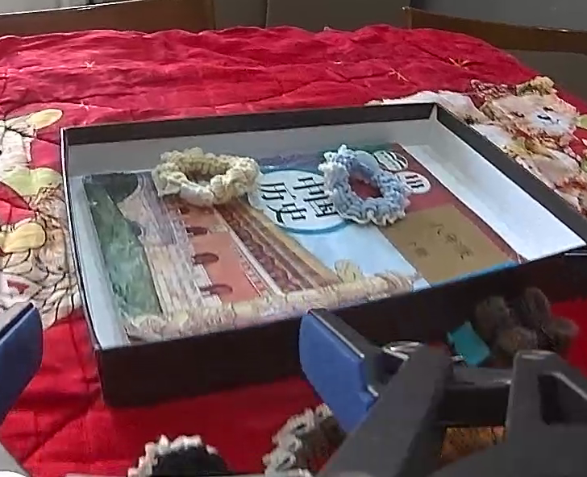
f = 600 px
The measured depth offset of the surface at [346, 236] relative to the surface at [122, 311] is 3 inches.
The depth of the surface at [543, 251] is 15 inches.
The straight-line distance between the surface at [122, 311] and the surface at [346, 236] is 6 inches.
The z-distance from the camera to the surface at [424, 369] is 4 inches.
